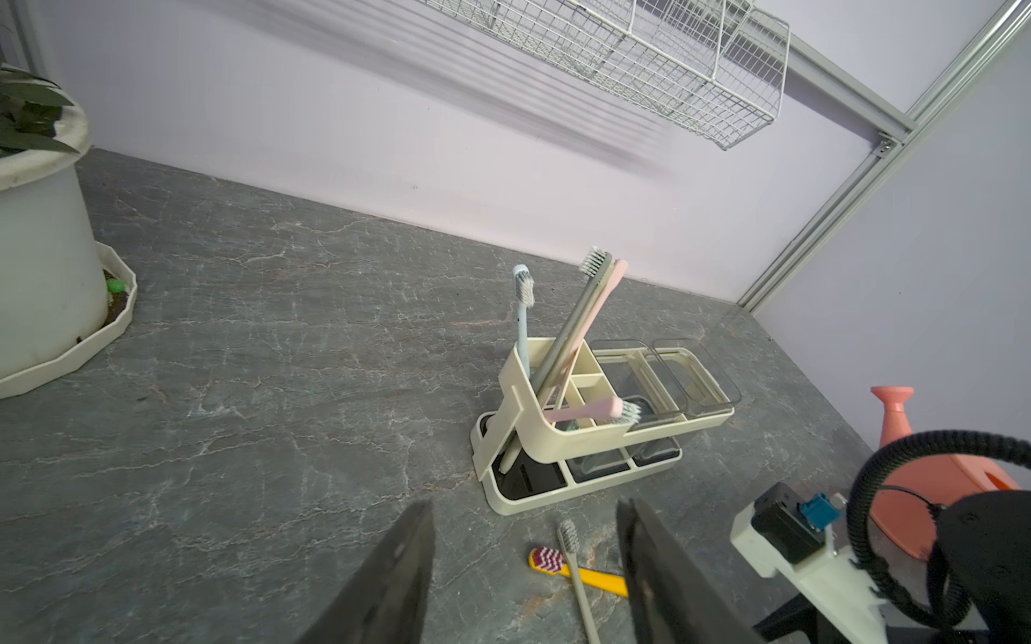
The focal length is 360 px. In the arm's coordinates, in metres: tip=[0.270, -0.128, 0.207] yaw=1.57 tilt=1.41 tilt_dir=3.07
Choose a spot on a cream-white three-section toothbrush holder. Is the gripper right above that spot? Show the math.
Cream-white three-section toothbrush holder: at (558, 440)
Where the gripper would land: below the image
Gap right in the image ≈ 0.063 m
Gap up in the image ≈ 0.097 m
Image right, in the arm's axes = (cos(yaw), sin(yaw)) = (cos(1.57), sin(1.57)) = (0.001, 1.000)
Image up, in the arm's axes = (-sin(yaw), cos(yaw)) = (-1.000, 0.001)
Move = gap right × image right + gap up × image up = 0.063 × (0.001, 1.000) + 0.097 × (-1.000, 0.001) = (-0.097, 0.063) m
Goal = tip + move = (0.270, -0.128) + (-0.097, 0.063) = (0.173, -0.065) m
Distance to move = √((-0.097)² + 0.063²) = 0.116 m
Lined up (within 0.02 m)? 0.116 ≥ 0.02, so no
